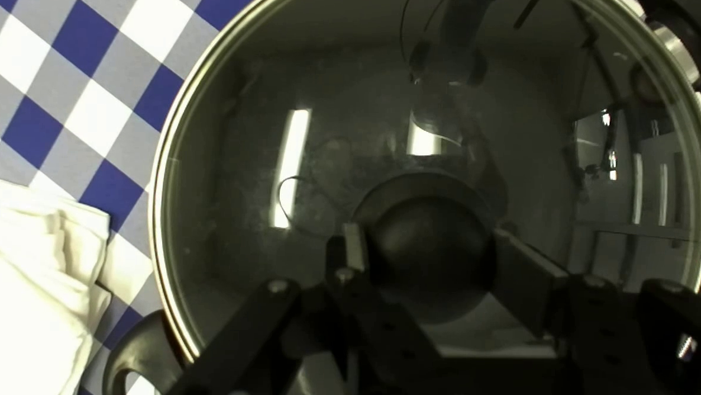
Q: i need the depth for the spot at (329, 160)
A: ~20.5 cm
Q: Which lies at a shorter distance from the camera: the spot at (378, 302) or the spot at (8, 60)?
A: the spot at (378, 302)
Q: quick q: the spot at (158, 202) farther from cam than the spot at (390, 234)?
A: yes
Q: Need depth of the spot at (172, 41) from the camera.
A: ~31.7 cm
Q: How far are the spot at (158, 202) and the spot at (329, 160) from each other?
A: ~8.2 cm
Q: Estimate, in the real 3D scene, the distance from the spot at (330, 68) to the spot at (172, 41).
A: ~17.7 cm
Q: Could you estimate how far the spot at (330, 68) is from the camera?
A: ~20.0 cm
